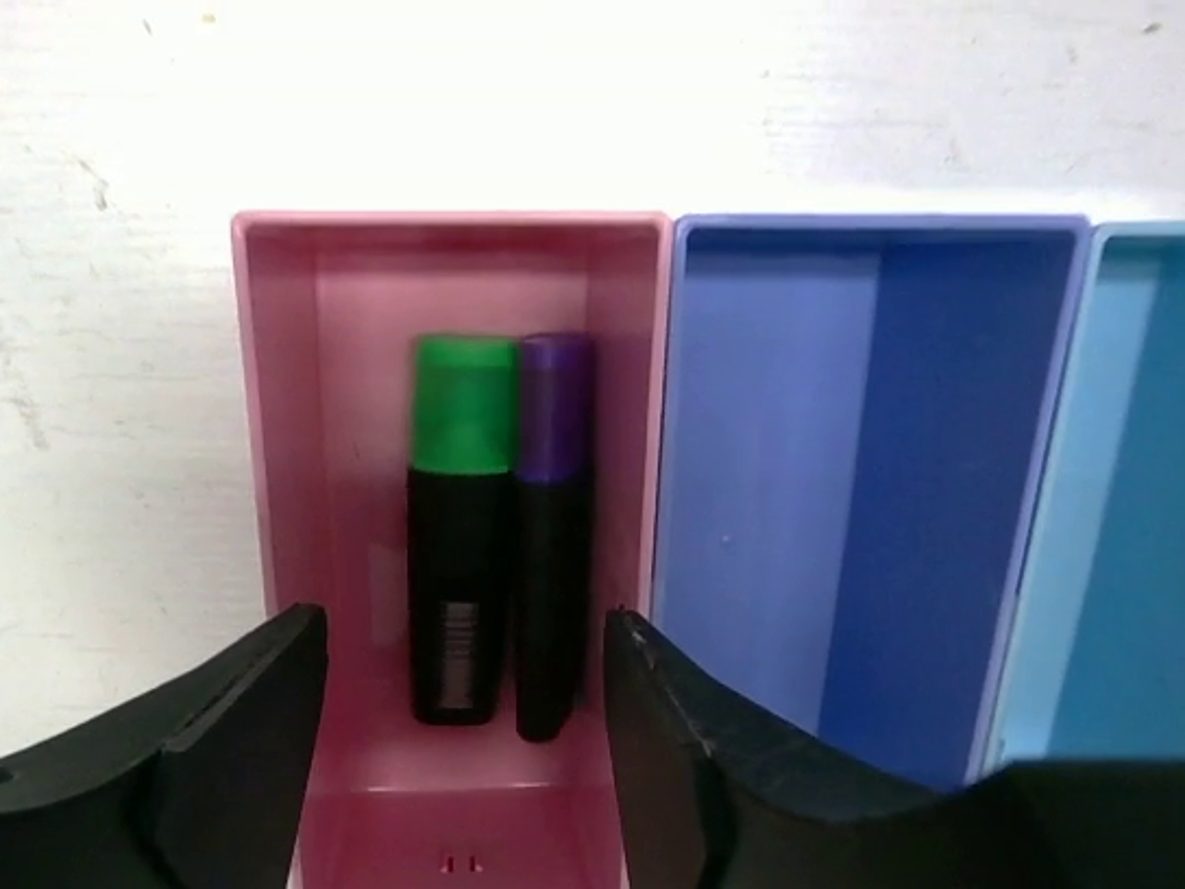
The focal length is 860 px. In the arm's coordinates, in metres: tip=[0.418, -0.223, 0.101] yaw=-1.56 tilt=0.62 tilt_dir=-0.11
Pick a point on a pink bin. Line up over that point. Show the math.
Pink bin: pixel (460, 850)
Where the gripper would land: (449, 535)
Offset right in the image ≈ 0.002 m
Offset up in the image ≈ -0.087 m
Image right, in the arm's axes = (cos(yaw), sin(yaw)) = (cos(-1.56), sin(-1.56)) = (0.011, -1.000)
Image up, in the arm's axes = (-sin(yaw), cos(yaw)) = (1.000, 0.011)
Move = offset right · image right + offset up · image up = 0.002 · (0.011, -1.000) + (-0.087) · (1.000, 0.011) = (-0.087, -0.003) m
New position = tip + move = (0.418, -0.223) + (-0.087, -0.003) = (0.331, -0.226) m
Distance to move = √((-0.087)² + (-0.003)²) = 0.087 m
Lined up already (within 0.02 m)? 0.087 ≥ 0.02, so no
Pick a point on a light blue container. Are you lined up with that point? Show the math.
Light blue container: pixel (1105, 663)
Where the gripper would land: (449, 535)
Offset right in the image ≈ 0.185 m
Offset up in the image ≈ -0.043 m
Image right, in the arm's axes = (cos(yaw), sin(yaw)) = (cos(-1.56), sin(-1.56)) = (0.011, -1.000)
Image up, in the arm's axes = (-sin(yaw), cos(yaw)) = (1.000, 0.011)
Move = offset right · image right + offset up · image up = 0.185 · (0.011, -1.000) + (-0.043) · (1.000, 0.011) = (-0.041, -0.185) m
New position = tip + move = (0.418, -0.223) + (-0.041, -0.185) = (0.377, -0.408) m
Distance to move = √((-0.041)² + (-0.185)²) = 0.189 m
Lined up (within 0.02 m)? 0.189 ≥ 0.02, so no
